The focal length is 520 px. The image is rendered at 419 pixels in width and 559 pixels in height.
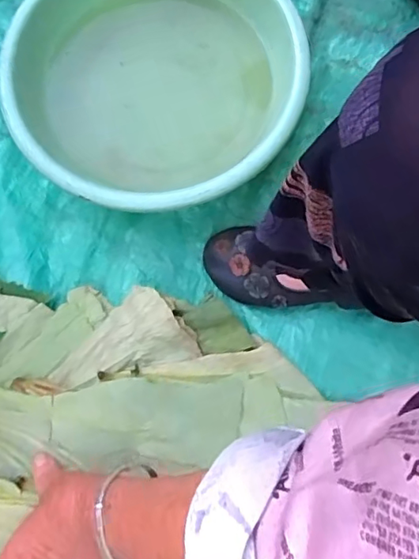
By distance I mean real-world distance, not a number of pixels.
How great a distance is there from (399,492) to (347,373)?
39.0 cm

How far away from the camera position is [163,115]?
620 mm

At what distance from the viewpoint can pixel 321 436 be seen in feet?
0.963

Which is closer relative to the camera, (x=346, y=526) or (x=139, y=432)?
(x=346, y=526)

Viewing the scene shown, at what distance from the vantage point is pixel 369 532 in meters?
0.224

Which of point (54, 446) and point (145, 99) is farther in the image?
point (145, 99)

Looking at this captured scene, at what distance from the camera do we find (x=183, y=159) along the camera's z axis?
24.56 inches

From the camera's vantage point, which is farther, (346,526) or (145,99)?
(145,99)

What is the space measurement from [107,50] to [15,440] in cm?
43.7

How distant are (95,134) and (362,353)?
38.6cm

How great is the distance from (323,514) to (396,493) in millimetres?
41

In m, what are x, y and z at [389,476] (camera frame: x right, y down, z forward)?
(0.070, 0.070, 0.227)

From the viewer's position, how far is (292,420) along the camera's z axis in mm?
581

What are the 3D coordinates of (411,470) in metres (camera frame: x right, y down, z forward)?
(0.076, 0.066, 0.219)

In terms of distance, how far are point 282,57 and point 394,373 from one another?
36.9 centimetres

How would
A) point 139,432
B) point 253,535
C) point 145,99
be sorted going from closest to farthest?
1. point 253,535
2. point 139,432
3. point 145,99

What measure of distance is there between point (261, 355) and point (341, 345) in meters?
0.091

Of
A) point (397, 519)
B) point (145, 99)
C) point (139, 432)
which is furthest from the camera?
point (145, 99)

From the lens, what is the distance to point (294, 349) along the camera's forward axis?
0.606 meters

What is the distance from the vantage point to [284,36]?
56.1 centimetres

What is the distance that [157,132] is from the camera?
0.616 metres

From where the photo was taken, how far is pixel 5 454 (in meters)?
0.548

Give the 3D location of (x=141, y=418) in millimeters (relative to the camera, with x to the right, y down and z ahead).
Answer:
(-64, 121, 552)
